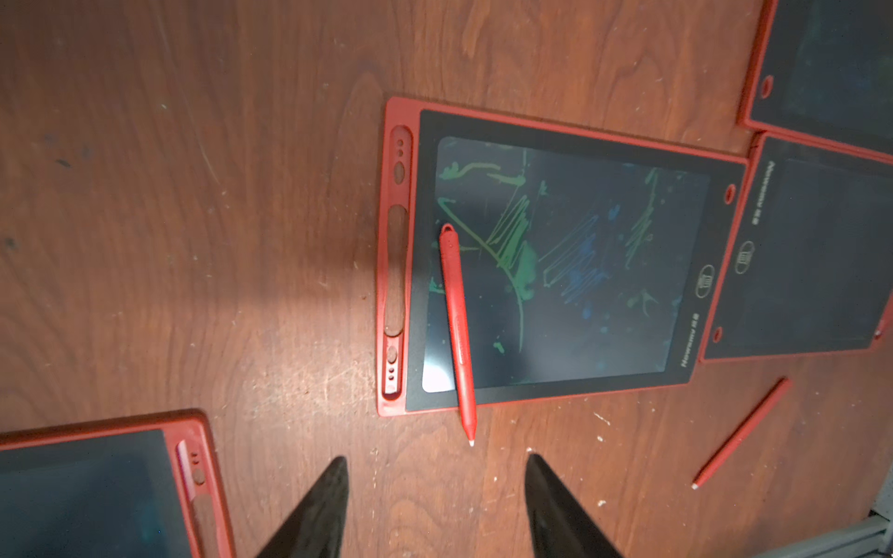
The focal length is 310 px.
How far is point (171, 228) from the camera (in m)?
0.126
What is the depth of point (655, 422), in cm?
22.6
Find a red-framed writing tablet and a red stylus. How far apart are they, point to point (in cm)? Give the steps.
Red-framed writing tablet: at (579, 265), depth ≈ 17.6 cm
Red stylus: at (456, 328), depth ≈ 15.7 cm
Gap across the image ≈ 7.7 cm
Depth gap = 17.6 − 15.7 = 1.9 cm
Straight-line distance = √(gap across the image² + depth gap²) = √(7.7² + 1.9²) = 7.9 cm
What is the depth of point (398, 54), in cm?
13.1
